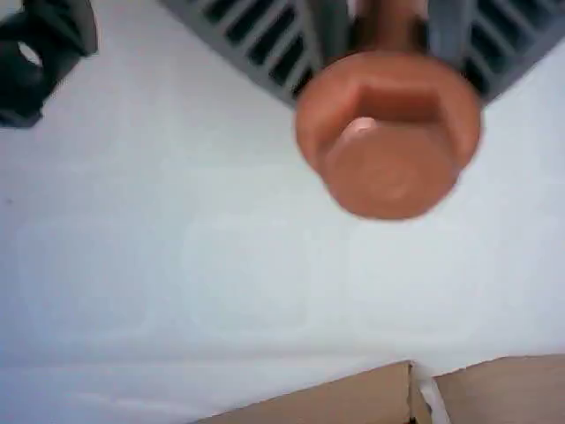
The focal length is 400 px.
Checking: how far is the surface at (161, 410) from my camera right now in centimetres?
about 27.2cm
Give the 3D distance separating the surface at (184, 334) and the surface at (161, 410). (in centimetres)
about 5.1cm
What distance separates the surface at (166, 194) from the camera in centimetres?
about 29.2cm
